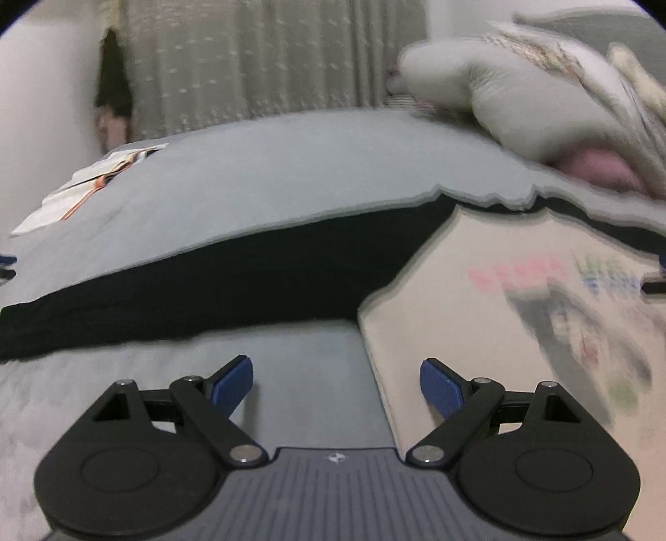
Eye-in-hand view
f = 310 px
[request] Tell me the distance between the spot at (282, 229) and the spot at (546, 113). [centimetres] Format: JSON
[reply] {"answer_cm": 58.3}
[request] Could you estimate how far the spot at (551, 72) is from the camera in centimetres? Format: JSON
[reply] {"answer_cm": 44.0}
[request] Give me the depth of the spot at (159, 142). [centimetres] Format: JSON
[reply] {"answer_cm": 106.4}
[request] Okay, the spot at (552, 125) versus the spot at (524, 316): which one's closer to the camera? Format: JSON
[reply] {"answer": "spot at (524, 316)"}
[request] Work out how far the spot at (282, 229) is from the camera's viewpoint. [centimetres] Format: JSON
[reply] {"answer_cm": 27.7}
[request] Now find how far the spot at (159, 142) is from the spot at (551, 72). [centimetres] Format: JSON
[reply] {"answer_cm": 140.1}
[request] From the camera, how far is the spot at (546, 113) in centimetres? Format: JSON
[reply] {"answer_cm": 44.1}
